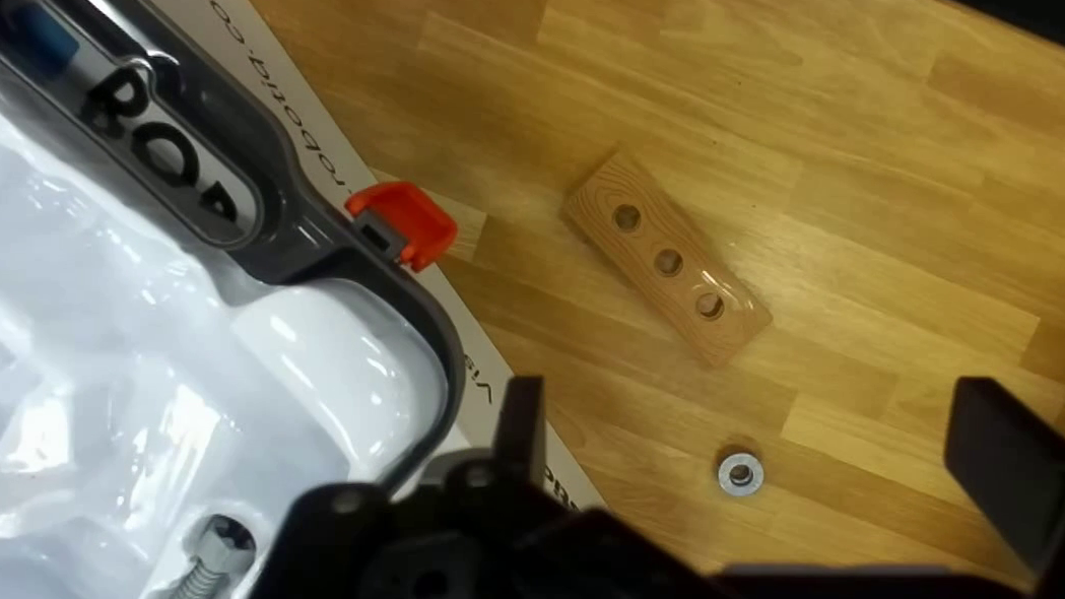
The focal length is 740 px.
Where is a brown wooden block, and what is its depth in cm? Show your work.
Pixel: (622, 211)
Opposite edges: (591, 177), (747, 340)
Size in the image = √((747 − 591)² + (340 − 177)²) = 226 px
Physical size ≈ 11.5 cm
Distance = focal length × physical size / size in the image = 740 × 11.5 / 226 = 37.7 cm
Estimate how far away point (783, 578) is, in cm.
9.7
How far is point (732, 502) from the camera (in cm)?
40.4
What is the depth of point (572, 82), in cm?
36.6
